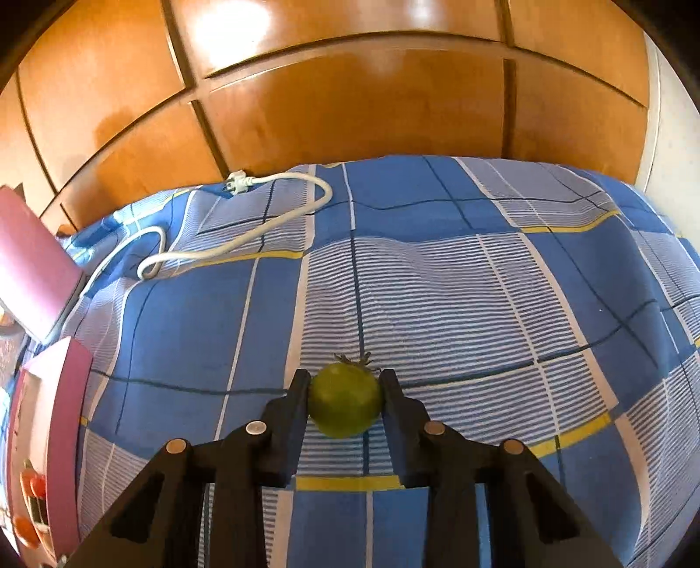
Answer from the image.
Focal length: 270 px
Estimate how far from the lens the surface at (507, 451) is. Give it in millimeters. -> 61 millimeters
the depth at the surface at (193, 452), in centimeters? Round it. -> 7 centimeters
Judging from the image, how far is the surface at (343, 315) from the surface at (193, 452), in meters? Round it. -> 0.11 meters
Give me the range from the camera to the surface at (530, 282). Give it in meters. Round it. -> 0.15 meters
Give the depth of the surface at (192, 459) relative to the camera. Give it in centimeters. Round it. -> 6 centimeters
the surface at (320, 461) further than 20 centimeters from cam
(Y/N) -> N
